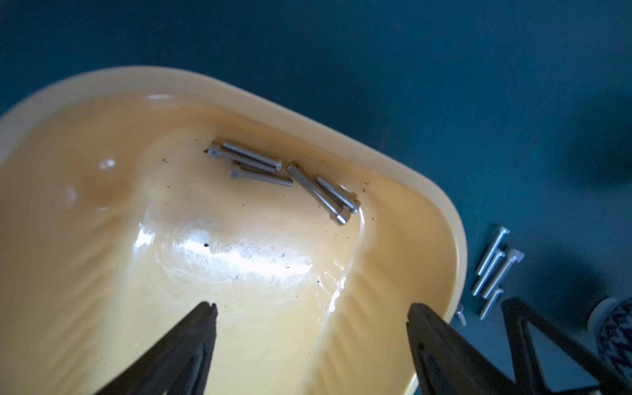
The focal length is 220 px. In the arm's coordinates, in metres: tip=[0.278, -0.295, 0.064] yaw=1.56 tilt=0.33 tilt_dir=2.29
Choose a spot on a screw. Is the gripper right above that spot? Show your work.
Screw: pixel (339, 211)
Where the gripper would land: (293, 255)
Gap right in the image ~ 0.029 m
Gap up in the image ~ 0.026 m
Image right, in the arm's axes = (cos(yaw), sin(yaw)) = (cos(1.56), sin(1.56)) = (0.011, 1.000)
Image up, in the arm's axes = (-sin(yaw), cos(yaw)) = (-1.000, 0.011)
Move = gap right * image right + gap up * image up = 0.029 * (0.011, 1.000) + 0.026 * (-1.000, 0.011) = (-0.026, 0.029) m
New position = tip + move = (0.278, -0.295) + (-0.026, 0.029) = (0.252, -0.266) m
Distance to move = sqrt((-0.026)**2 + 0.029**2) = 0.039 m
Lined up (within 0.02 m)? 0.039 >= 0.02, so no
